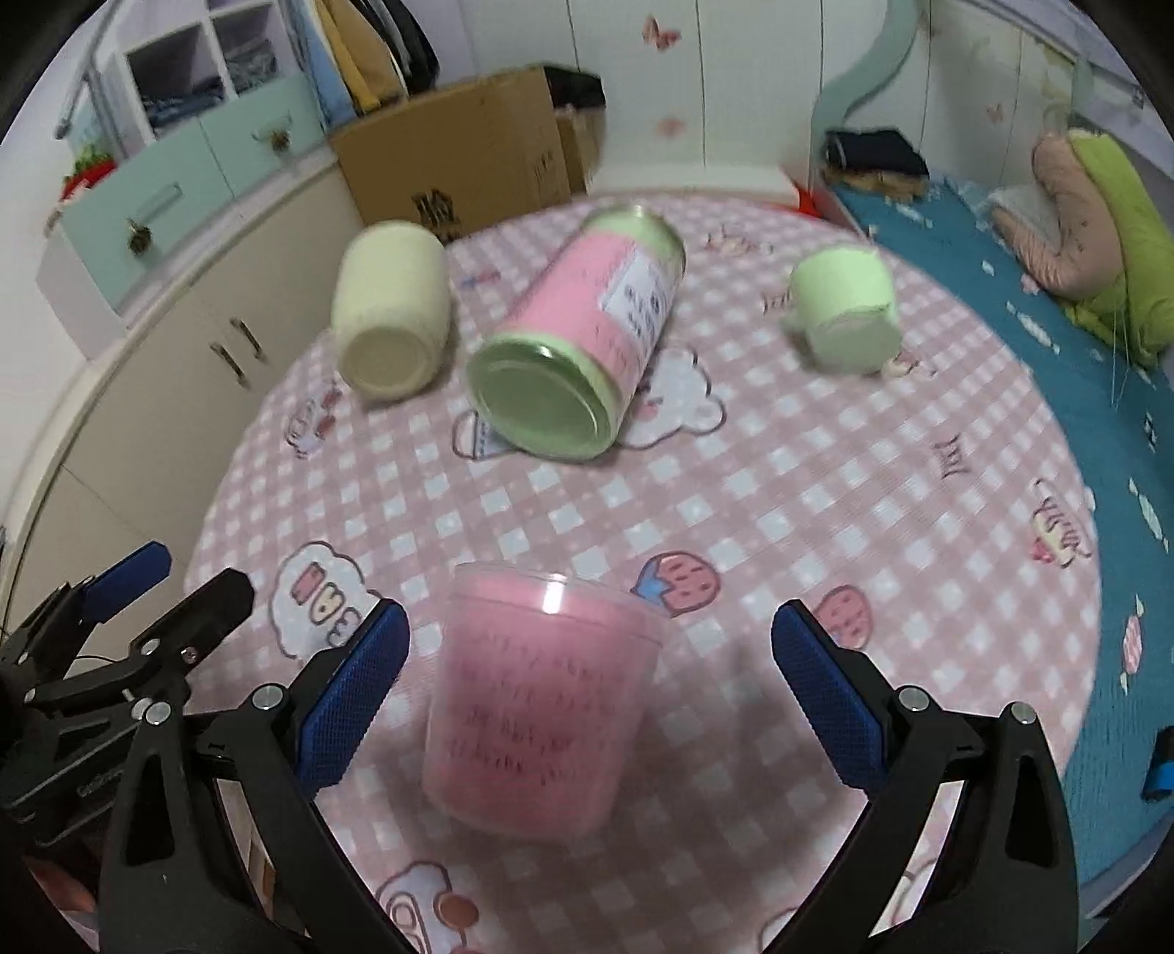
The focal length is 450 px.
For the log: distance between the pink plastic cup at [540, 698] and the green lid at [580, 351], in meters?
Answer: about 0.117 m
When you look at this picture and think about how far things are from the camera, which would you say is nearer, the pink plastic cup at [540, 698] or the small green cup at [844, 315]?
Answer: the pink plastic cup
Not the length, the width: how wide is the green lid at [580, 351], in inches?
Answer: about 2.6 in
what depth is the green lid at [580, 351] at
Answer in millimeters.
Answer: about 160 mm
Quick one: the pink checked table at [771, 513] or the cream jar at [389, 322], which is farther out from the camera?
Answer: the cream jar
